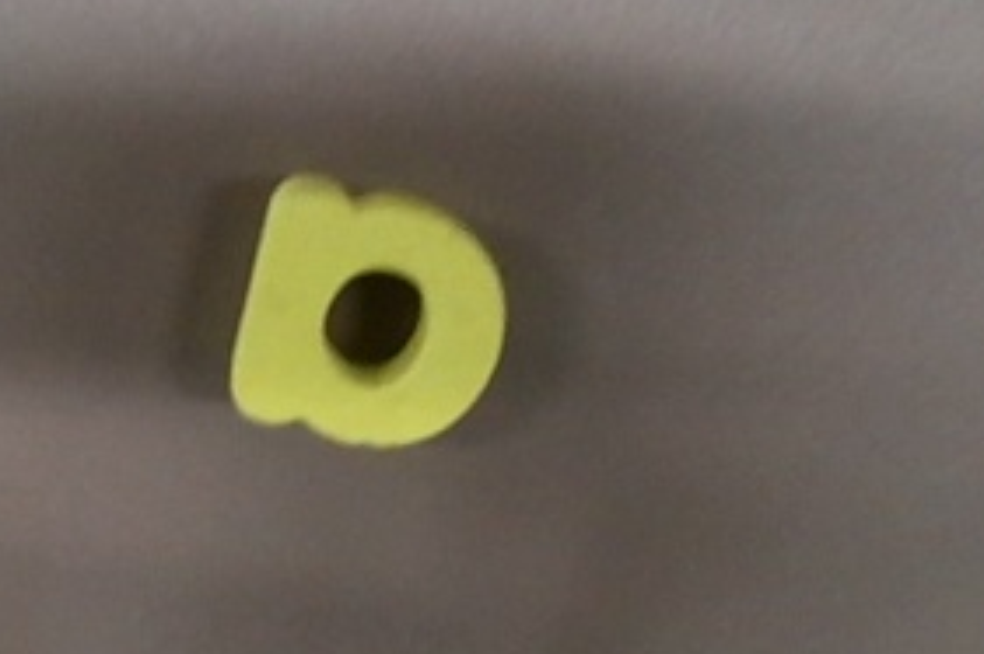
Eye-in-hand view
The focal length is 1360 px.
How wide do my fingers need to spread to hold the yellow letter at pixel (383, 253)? Probably around 2.5 centimeters.
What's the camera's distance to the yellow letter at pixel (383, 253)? It's roughly 13.0 centimeters from the lens.
